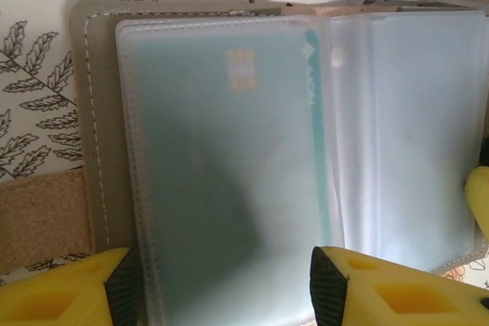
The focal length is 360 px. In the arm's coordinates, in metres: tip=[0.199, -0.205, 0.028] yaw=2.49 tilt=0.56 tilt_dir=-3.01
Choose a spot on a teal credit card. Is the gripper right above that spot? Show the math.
Teal credit card: at (226, 169)
Where the gripper would land: (215, 253)
Error right in the picture ≈ 0.003 m
Error up in the picture ≈ 0.024 m
Picture right, in the arm's axes = (cos(yaw), sin(yaw)) = (cos(2.49), sin(2.49)) = (-0.795, 0.606)
Picture up, in the arm's axes = (-sin(yaw), cos(yaw)) = (-0.606, -0.795)
Move = error right × picture right + error up × picture up = 0.003 × (-0.795, 0.606) + 0.024 × (-0.606, -0.795) = (-0.017, -0.017) m
Target = tip + move = (0.199, -0.205) + (-0.017, -0.017) = (0.182, -0.222) m
Distance to move = √((-0.017)² + (-0.017)²) = 0.024 m
Lined up (within 0.02 m)? 0.024 ≥ 0.02, so no
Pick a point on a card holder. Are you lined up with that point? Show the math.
Card holder: at (94, 141)
Where the gripper would land: (215, 253)
Error right in the picture ≈ -0.031 m
Error up in the picture ≈ 0.032 m
Picture right, in the arm's axes = (cos(yaw), sin(yaw)) = (cos(2.49), sin(2.49)) = (-0.795, 0.606)
Picture up, in the arm's axes = (-sin(yaw), cos(yaw)) = (-0.606, -0.795)
Move = error right × picture right + error up × picture up = -0.031 × (-0.795, 0.606) + 0.032 × (-0.606, -0.795) = (0.005, -0.044) m
Target = tip + move = (0.199, -0.205) + (0.005, -0.044) = (0.204, -0.249) m
Distance to move = √(0.005² + (-0.044)²) = 0.044 m
Lined up (within 0.02 m)? 0.044 ≥ 0.02, so no
